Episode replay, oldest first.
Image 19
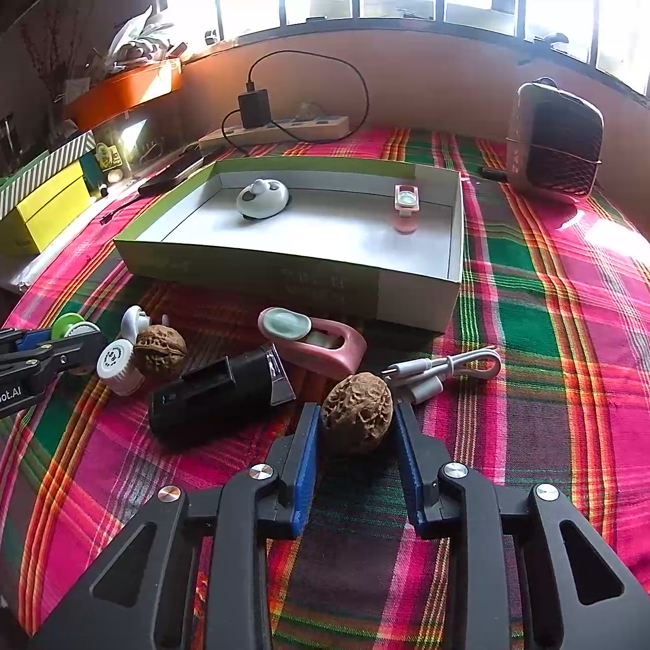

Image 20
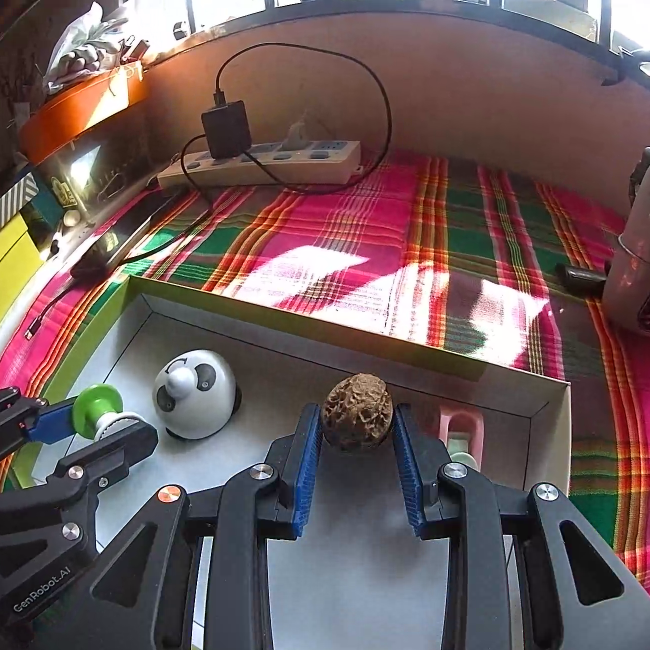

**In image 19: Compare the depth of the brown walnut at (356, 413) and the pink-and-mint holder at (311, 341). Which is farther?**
The pink-and-mint holder

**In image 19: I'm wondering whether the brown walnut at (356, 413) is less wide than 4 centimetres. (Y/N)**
Y

